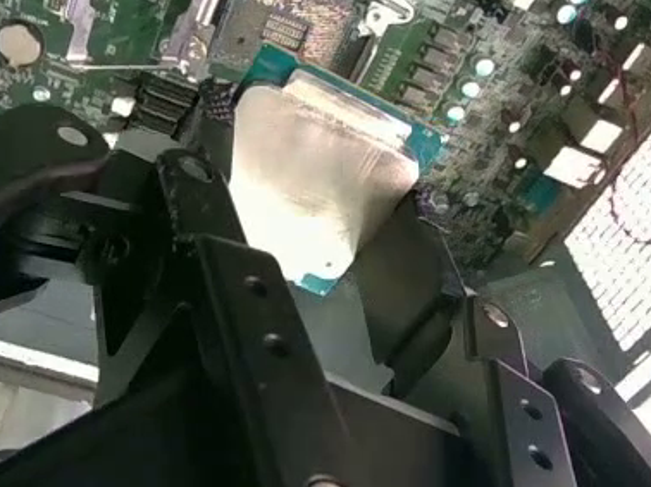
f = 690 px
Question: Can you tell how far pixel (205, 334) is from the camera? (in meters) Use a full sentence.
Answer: The camera sees pixel (205, 334) at a depth of 0.080 metres.

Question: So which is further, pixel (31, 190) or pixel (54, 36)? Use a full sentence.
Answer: Between pixel (31, 190) and pixel (54, 36), the object deeper in the scene is pixel (54, 36).

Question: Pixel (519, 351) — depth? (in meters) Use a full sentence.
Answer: From where the picture was taken, pixel (519, 351) is about 0.116 metres away.

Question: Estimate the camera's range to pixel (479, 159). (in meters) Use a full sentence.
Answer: Measured from the camera, pixel (479, 159) is 0.359 metres away.

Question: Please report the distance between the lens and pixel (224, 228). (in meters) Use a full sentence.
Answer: Pixel (224, 228) appears at a camera distance of 0.098 metres.

